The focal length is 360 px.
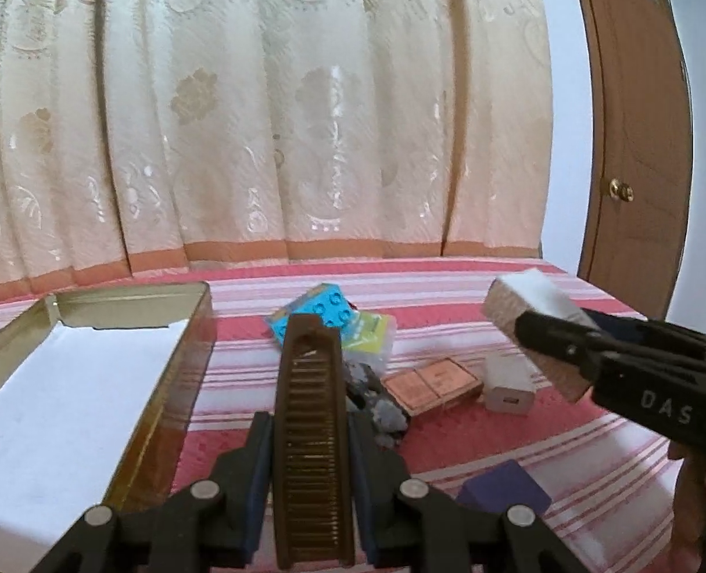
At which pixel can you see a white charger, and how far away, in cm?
[509,392], 22.9 cm

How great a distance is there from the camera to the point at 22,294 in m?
0.395

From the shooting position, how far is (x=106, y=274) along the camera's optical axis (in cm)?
44.2

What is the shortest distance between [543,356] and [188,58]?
0.535 m

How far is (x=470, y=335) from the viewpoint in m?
0.343

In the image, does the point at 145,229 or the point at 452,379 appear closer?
the point at 452,379

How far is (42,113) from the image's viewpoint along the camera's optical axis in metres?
0.326

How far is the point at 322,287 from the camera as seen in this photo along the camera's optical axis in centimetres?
29.7

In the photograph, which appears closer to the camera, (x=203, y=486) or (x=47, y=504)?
(x=203, y=486)

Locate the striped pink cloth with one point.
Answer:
(465, 296)

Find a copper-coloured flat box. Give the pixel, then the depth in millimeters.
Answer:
[436,386], 235 millimeters

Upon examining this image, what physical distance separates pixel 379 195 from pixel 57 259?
51.9 cm

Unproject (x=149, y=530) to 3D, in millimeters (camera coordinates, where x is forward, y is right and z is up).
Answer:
(56, -45, -54)

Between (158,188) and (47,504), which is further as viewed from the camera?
(158,188)

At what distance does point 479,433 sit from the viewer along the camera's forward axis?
212 mm

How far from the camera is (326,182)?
0.514 meters

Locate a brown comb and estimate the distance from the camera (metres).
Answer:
(314, 447), 0.102 metres

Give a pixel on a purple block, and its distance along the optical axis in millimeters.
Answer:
(506,493), 144 millimeters

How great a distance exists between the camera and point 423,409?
0.698 ft

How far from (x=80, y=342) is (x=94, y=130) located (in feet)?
0.970

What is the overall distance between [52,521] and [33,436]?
0.273 feet

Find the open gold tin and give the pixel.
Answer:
[198,354]

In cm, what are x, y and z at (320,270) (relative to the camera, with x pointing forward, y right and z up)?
(50.6, -4.6, 2.3)
